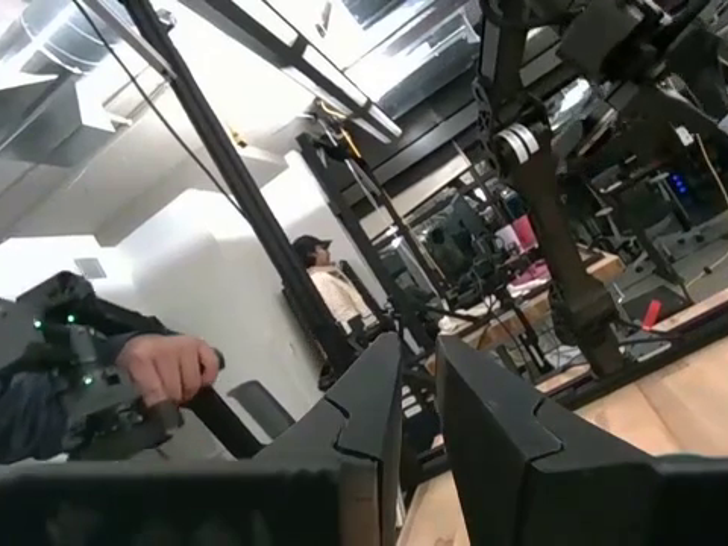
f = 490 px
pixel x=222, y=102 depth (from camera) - 3.8 metres
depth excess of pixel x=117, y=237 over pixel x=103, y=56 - 2.3 metres
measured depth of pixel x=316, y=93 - 3.2 metres
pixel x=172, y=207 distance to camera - 4.7 metres
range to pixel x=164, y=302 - 4.7 metres
